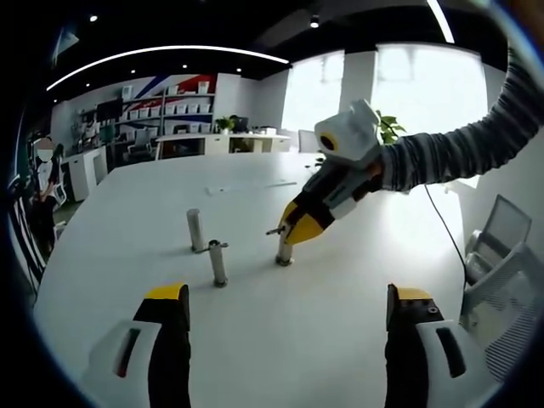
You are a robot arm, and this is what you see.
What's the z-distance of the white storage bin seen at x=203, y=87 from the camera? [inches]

153.0

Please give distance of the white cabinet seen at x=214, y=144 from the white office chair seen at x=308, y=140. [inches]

65.2

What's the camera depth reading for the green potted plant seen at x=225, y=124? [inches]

116.8

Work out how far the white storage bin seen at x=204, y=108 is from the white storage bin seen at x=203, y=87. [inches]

26.4

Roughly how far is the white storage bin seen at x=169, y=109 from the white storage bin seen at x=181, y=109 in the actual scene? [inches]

13.8

